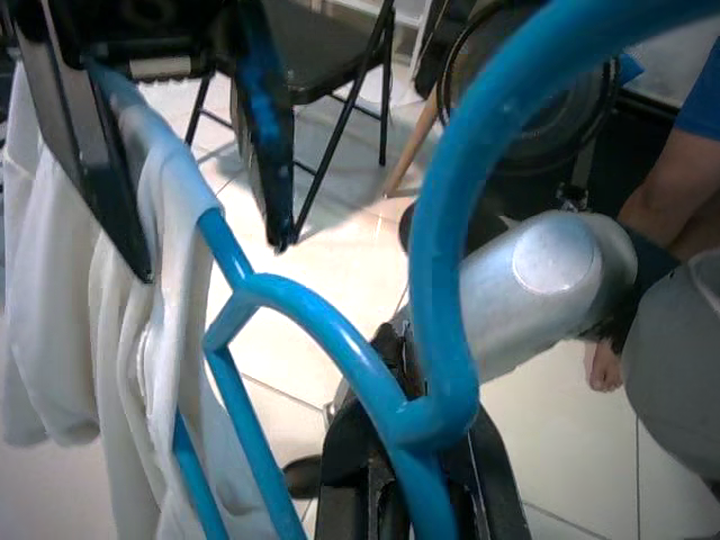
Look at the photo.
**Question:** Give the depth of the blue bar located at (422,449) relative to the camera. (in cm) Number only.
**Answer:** 6.2

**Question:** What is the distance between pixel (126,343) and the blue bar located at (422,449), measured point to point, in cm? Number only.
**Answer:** 11.6

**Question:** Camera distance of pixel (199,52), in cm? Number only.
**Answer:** 15.1

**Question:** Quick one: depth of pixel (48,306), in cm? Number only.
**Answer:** 16.9

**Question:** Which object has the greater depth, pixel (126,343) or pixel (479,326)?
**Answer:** pixel (479,326)

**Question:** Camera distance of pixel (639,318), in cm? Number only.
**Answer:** 23.9

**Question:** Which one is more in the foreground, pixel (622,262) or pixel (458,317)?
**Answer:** pixel (458,317)

